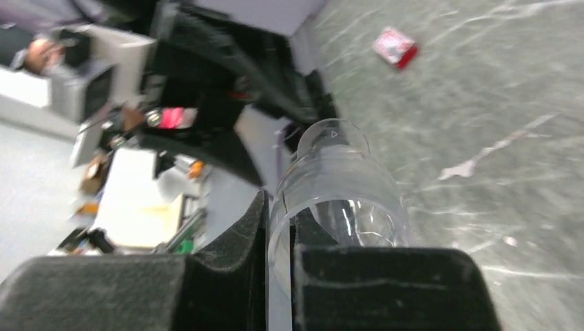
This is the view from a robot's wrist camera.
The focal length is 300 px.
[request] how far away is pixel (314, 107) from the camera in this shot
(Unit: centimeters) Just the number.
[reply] 23.4
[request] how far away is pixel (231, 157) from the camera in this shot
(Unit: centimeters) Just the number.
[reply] 28.9
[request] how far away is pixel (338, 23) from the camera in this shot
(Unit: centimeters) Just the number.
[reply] 58.9
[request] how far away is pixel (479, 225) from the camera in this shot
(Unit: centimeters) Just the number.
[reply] 27.6
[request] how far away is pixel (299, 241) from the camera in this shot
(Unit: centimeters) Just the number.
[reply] 8.5
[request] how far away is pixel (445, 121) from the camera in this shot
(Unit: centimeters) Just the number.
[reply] 33.7
